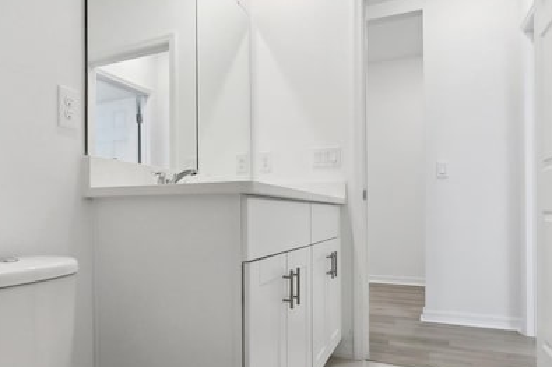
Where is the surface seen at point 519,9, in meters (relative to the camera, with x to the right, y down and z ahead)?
(1.49, -1.08, 3.01)

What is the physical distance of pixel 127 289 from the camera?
3.87 feet

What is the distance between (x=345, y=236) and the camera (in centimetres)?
228

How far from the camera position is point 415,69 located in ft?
15.5

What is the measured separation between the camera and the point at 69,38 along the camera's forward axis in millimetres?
1239

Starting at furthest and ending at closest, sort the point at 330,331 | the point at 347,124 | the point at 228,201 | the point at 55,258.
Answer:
the point at 347,124, the point at 330,331, the point at 228,201, the point at 55,258

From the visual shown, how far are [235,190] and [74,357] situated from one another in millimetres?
717

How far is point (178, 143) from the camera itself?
71.7 inches

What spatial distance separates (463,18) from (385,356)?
2.28 metres

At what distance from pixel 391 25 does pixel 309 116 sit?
6.44 feet

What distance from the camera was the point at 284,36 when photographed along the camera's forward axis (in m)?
2.51

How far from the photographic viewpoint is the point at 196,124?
1.99 m

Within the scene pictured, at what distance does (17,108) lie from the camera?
104 centimetres

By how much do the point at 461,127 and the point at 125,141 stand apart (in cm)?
241

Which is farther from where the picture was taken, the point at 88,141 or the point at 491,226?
the point at 491,226

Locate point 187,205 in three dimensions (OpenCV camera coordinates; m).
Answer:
(-0.24, 0.06, 1.11)

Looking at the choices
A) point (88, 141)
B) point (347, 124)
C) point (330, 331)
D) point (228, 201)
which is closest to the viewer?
point (228, 201)

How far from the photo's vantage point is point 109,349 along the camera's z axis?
3.89 feet

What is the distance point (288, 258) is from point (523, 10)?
251cm

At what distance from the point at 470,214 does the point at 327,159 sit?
1270 mm

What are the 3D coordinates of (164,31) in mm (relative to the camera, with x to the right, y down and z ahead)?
(-471, -628, 1747)

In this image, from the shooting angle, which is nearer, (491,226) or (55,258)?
(55,258)

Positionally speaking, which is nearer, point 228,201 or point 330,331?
point 228,201
